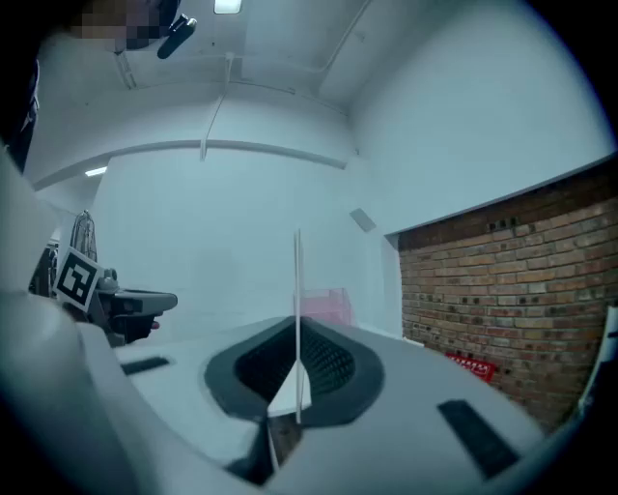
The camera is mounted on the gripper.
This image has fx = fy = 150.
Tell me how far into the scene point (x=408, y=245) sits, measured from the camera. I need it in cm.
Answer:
About 101.2 cm
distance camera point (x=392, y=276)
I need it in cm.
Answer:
About 105.4 cm
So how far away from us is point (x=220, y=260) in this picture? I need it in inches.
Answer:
About 33.0 in
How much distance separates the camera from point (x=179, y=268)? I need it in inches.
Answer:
About 29.3 in
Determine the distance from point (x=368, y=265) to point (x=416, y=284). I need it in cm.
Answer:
About 41.4 cm
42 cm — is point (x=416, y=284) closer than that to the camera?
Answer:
No
